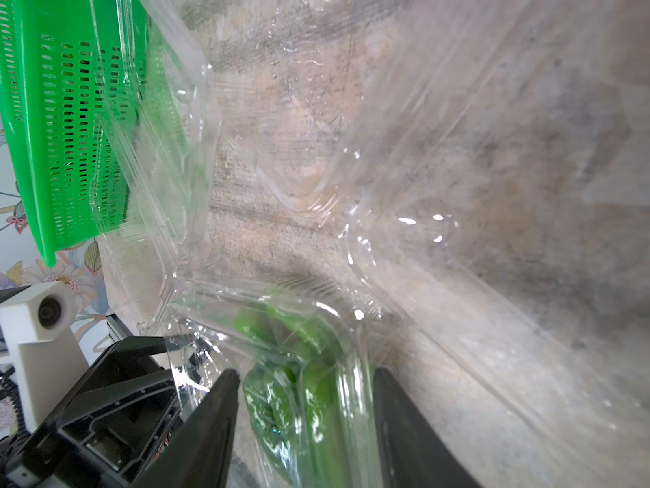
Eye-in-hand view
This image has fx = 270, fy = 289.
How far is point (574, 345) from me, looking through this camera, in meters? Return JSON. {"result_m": 0.107}
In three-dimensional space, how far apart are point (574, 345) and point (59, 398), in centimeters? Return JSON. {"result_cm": 29.2}
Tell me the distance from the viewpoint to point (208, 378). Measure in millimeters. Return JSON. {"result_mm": 179}
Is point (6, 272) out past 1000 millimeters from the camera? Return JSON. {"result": false}
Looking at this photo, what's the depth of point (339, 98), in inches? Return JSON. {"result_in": 5.5}
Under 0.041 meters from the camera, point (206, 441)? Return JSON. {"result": false}
